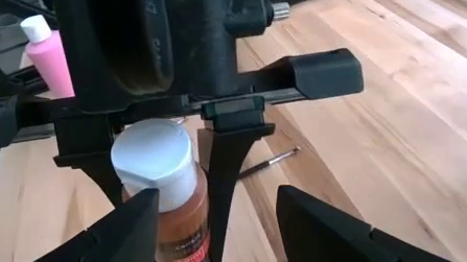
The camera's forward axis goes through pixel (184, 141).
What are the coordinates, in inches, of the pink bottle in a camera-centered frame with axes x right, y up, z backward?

(-6.8, 4.1, -15.8)

